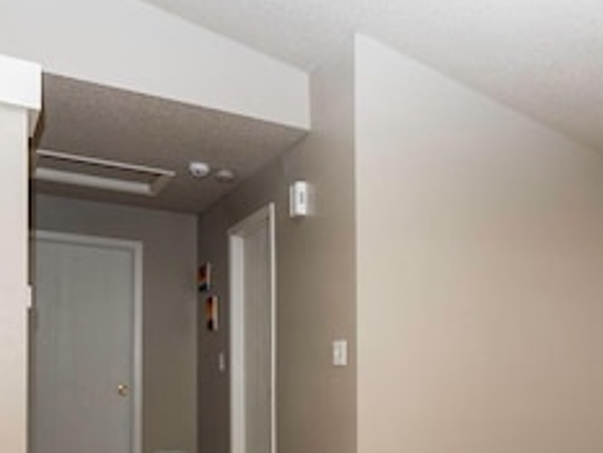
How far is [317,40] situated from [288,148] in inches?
32.8

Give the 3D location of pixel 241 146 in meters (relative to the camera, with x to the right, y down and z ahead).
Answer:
(-0.32, -0.47, 4.86)

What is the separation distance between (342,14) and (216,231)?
2749 mm

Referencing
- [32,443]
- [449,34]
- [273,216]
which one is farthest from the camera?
[32,443]

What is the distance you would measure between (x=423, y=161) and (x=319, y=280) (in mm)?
861

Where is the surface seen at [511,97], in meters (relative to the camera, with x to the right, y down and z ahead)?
(1.19, -0.73, 4.29)

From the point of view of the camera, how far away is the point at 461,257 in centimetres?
416

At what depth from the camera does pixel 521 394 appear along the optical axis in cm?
420

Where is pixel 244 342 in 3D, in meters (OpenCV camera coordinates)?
(-0.37, 0.85, 5.70)

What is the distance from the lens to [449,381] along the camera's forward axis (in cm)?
402

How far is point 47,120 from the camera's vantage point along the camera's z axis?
15.2 feet

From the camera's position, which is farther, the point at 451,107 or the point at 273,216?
the point at 273,216

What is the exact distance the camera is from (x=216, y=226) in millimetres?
6294

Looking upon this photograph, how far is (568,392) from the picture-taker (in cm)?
436

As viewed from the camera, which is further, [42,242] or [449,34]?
[42,242]

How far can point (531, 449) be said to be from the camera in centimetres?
419

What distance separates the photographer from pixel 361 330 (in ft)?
12.6

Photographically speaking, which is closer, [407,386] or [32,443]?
[407,386]

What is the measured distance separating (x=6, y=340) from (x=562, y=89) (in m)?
2.93

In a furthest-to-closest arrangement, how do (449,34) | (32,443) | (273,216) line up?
(32,443)
(273,216)
(449,34)

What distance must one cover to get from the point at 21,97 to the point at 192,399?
11.6 feet

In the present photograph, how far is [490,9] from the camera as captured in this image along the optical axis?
11.5 ft

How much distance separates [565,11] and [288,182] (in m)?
2.03
